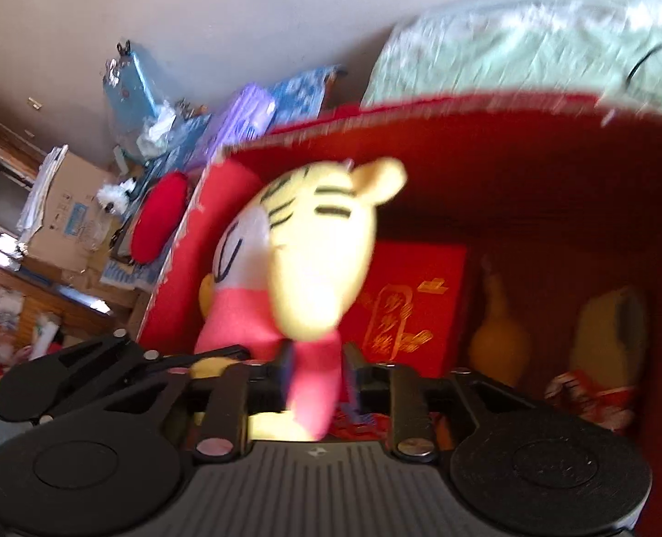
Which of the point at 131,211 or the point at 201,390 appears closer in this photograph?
the point at 201,390

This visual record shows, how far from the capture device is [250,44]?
0.54 meters

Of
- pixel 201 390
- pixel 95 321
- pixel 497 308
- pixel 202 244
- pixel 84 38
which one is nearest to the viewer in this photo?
pixel 201 390

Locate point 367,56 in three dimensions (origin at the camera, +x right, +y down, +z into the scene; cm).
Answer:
(6.5, -36.5, 50.7)

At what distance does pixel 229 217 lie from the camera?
0.24 m

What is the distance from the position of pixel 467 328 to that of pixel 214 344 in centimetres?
14.1

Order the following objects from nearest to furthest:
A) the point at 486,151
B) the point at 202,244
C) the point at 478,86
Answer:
the point at 486,151 < the point at 202,244 < the point at 478,86

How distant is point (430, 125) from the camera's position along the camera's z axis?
0.15 meters

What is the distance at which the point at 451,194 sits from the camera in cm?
19.0

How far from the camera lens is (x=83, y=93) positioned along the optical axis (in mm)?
801

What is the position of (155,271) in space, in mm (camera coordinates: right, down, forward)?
(-284, 6, 504)

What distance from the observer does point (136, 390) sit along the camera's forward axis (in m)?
0.07

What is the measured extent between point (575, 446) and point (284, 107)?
538mm

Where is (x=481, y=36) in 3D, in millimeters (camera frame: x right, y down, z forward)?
(185, -278, 313)

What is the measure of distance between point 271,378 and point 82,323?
2.45 meters

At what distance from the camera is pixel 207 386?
0.270 feet

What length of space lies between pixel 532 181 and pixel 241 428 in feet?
0.55

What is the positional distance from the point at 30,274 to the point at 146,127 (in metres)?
2.12

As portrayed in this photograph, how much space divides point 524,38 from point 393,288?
0.34 m

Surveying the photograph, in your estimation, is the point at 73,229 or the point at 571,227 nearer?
the point at 571,227

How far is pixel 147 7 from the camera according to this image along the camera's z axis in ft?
1.54

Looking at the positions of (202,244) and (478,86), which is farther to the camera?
(478,86)

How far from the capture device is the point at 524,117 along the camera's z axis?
116mm
